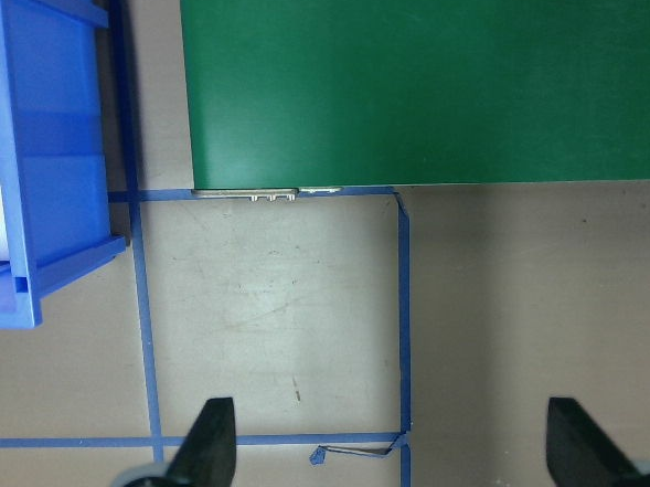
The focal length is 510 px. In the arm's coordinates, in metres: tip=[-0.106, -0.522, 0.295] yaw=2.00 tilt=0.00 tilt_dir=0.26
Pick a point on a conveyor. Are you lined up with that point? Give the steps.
Conveyor: at (441, 69)
Where the gripper would land: (372, 248)
Gap right in the picture ≈ 0.051 m
Gap up in the picture ≈ 0.143 m
Picture right, in the arm's axes = (cos(yaw), sin(yaw)) = (cos(2.00), sin(2.00)) = (-0.416, 0.909)
Picture up, in the arm's axes = (-sin(yaw), cos(yaw)) = (-0.909, -0.416)
Move = gap right * picture right + gap up * picture up = 0.051 * (-0.416, 0.909) + 0.143 * (-0.909, -0.416) = (-0.151, -0.013) m
New position = tip + move = (-0.106, -0.522) + (-0.151, -0.013) = (-0.257, -0.535) m
Distance to move = sqrt((-0.151)^2 + (-0.013)^2) = 0.152 m
Lined up (within 0.02 m)? 0.152 >= 0.02, so no
